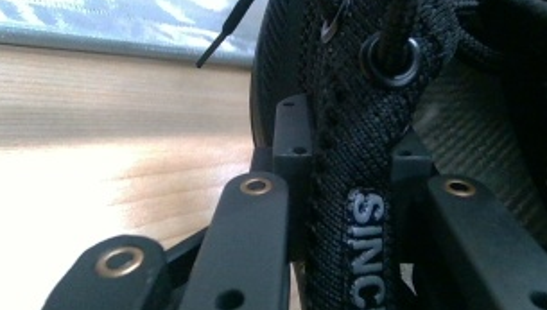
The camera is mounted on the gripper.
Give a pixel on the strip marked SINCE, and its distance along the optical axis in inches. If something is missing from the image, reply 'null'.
(366, 269), 2.8 inches

